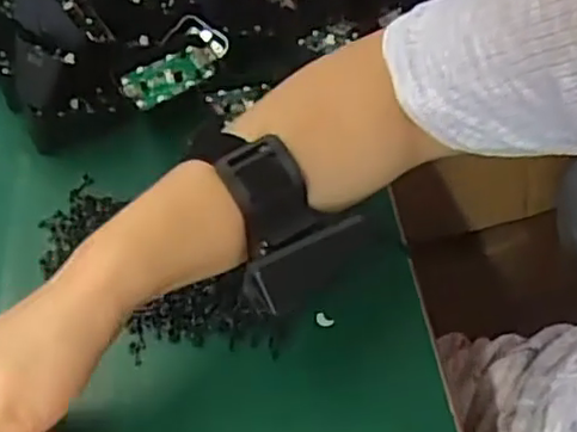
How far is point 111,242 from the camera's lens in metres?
0.333

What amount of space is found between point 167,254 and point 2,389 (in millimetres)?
89

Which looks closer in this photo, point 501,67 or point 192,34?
point 501,67

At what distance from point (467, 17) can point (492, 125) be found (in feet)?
0.173

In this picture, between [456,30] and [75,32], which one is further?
[75,32]

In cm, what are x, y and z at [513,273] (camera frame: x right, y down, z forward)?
(24.6, 6.4, 82.2)

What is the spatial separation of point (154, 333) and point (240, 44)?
21.9cm

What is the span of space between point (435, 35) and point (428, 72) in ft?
0.055

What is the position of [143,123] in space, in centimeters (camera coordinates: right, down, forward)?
(-10.1, -6.5, 52.7)

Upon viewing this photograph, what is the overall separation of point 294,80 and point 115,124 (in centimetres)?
17.8

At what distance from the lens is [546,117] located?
321mm

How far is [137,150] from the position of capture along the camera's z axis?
54.4 cm

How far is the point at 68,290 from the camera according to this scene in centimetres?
32.8

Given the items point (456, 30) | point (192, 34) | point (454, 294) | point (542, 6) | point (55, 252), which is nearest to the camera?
point (542, 6)

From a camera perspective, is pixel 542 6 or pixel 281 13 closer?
pixel 542 6

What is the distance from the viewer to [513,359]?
1.732ft

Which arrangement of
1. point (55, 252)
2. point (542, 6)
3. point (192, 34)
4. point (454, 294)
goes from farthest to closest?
1. point (454, 294)
2. point (192, 34)
3. point (55, 252)
4. point (542, 6)

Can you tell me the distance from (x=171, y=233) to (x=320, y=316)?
0.122 metres

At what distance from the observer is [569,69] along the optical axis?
287mm

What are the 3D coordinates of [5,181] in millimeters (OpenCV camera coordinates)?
(-205, -25, 545)

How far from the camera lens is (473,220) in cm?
75.8

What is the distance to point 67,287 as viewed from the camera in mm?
329

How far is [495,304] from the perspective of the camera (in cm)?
83.4
